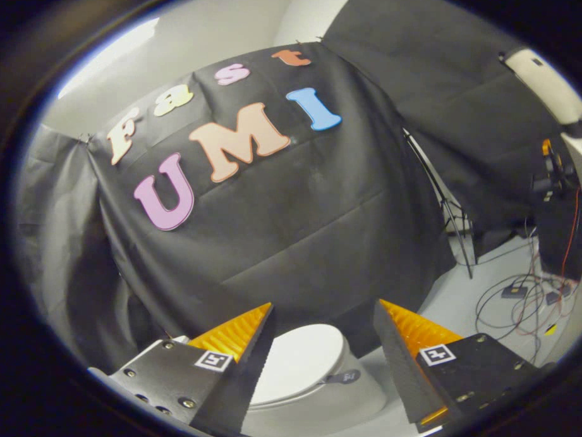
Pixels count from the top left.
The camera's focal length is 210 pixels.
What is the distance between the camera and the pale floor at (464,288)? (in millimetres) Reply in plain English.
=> Seen from the camera, the pale floor at (464,288) lies at a depth of 655 mm.
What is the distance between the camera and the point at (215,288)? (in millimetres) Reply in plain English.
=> Seen from the camera, the point at (215,288) lies at a depth of 776 mm.
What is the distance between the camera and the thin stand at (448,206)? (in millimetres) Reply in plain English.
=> Seen from the camera, the thin stand at (448,206) lies at a depth of 887 mm.
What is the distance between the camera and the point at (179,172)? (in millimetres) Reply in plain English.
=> Seen from the camera, the point at (179,172) lies at a depth of 814 mm.
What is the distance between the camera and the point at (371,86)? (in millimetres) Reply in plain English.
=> Seen from the camera, the point at (371,86) lies at a depth of 845 mm.
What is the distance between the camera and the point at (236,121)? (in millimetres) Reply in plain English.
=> Seen from the camera, the point at (236,121) lies at a depth of 826 mm.
